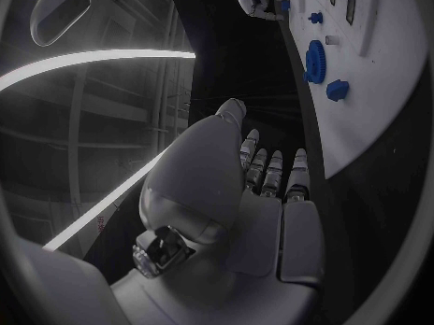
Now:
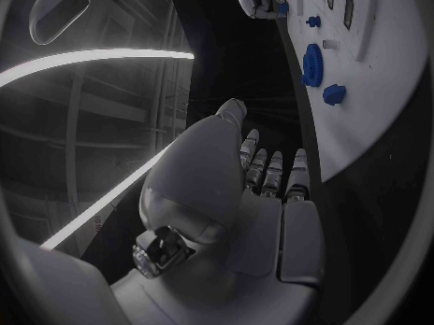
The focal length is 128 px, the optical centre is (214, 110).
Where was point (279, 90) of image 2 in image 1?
[280, 88]
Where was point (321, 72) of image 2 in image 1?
[324, 68]
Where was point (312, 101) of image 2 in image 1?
[315, 97]
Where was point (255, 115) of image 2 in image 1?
[257, 113]
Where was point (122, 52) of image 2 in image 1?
[124, 53]
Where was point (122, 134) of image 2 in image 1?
[125, 134]
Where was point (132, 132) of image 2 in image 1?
[134, 132]
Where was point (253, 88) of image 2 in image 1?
[255, 86]
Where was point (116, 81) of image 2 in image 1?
[117, 82]
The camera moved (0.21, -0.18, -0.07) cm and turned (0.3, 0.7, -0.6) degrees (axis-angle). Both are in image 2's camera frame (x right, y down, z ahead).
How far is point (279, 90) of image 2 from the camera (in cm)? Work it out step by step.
Same point in image 1: (280, 88)
Lens distortion: too large to triangulate
Estimated depth ≈ 93.6 cm
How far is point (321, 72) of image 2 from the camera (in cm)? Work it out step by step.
Same point in image 1: (324, 68)
Lens distortion: too large to triangulate
Estimated depth ≈ 13.3 cm
